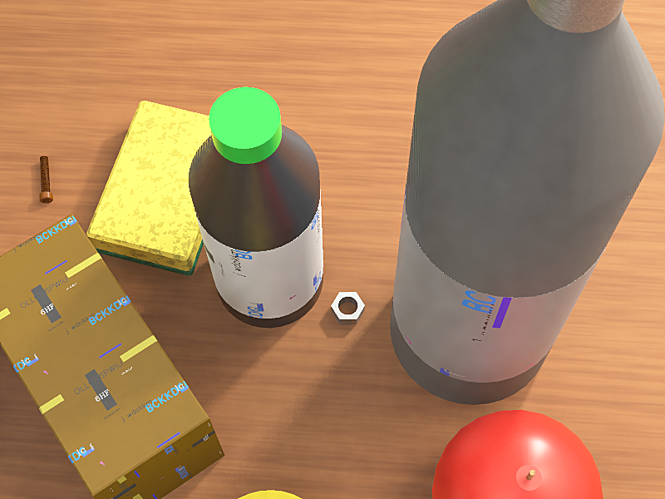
Q: Depth estimate for the box located at (99, 370), please.
A: 20.2 inches.
Q: In this picture, how far from the camera is the nut located at (350, 298)?
A: 23.6 inches.
Q: Estimate the distance that separates the box located at (99, 370) and the bottle located at (258, 210).
A: 4.4 inches.
Q: Which one's nearer, the bottle located at (258, 210) or the bolt located at (45, 181)?
A: The bottle.
Q: Camera distance of the surface at (226, 67)?
A: 26.3 inches.
Q: The surface at (570, 74) or the surface at (632, 200): which one is farther away from the camera?
A: The surface at (632, 200).
Q: What's the depth of the surface at (511, 326) in this frame?
A: 18.5 inches.
